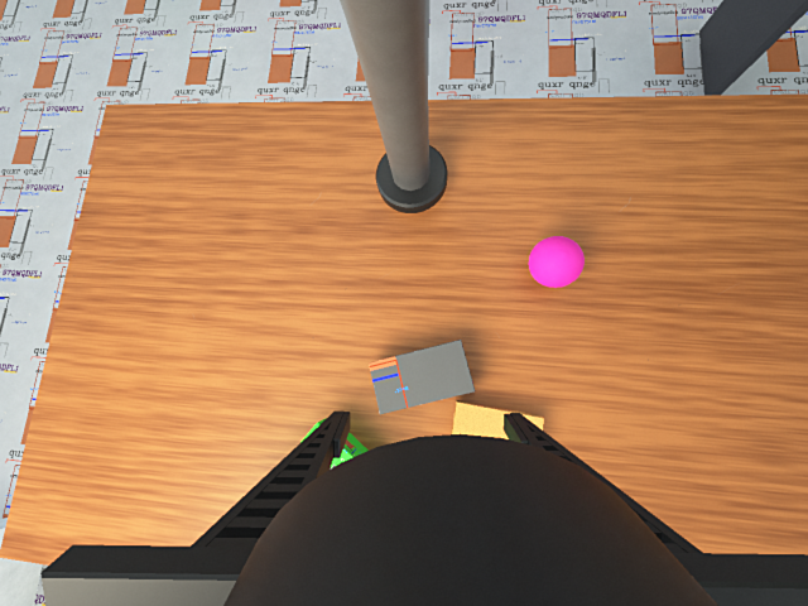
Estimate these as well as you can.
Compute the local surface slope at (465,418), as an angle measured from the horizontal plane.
0 degrees

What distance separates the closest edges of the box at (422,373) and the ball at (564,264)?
10.8 cm

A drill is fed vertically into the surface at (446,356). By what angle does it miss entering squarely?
0 degrees

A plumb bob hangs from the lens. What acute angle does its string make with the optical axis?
12 degrees

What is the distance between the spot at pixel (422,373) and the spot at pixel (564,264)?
18.6 cm

